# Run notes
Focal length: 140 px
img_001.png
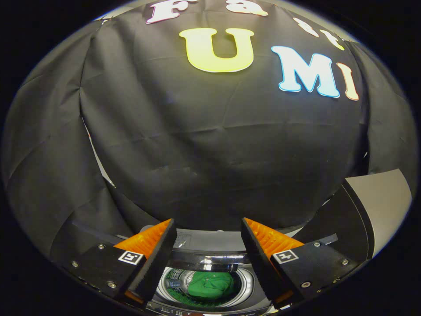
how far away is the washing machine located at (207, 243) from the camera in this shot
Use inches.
Roughly 11.5 in.
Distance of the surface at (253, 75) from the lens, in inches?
Roughly 19.8 in.
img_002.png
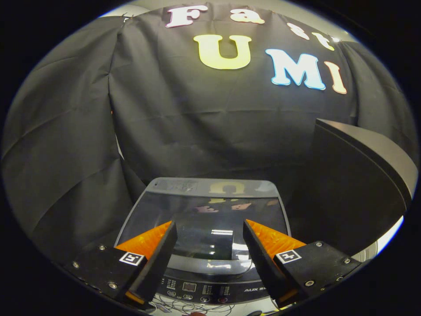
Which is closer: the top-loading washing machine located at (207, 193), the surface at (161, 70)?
The top-loading washing machine located at (207, 193).
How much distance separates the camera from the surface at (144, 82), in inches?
Roughly 22.4 in.
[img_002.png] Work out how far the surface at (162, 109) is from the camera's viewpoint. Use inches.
Roughly 25.9 in.
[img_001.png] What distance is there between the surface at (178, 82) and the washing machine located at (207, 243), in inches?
Roughly 25.0 in.
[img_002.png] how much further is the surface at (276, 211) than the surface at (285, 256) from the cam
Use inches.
Roughly 8.6 in.
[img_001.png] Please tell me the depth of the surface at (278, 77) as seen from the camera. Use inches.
Roughly 19.6 in.
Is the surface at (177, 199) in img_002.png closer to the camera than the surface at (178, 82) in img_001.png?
Yes.
